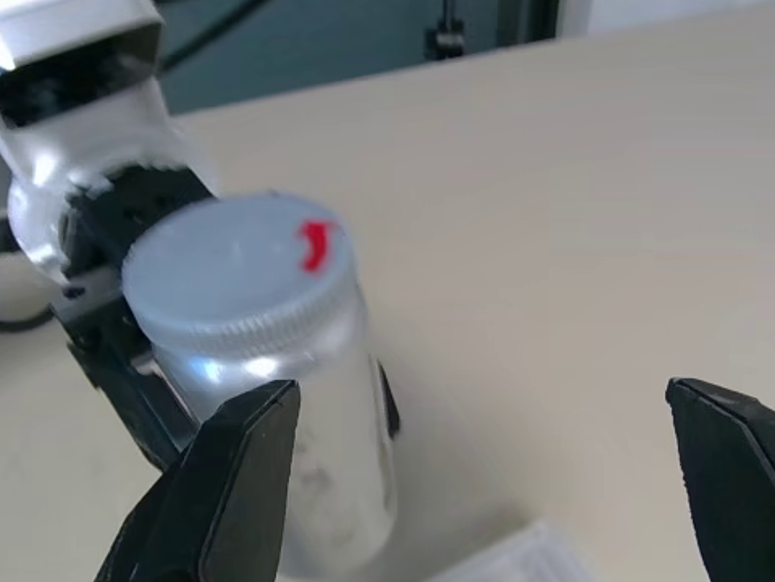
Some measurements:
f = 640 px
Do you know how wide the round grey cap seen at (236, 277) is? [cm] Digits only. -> 5.0
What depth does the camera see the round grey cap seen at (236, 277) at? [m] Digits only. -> 0.137
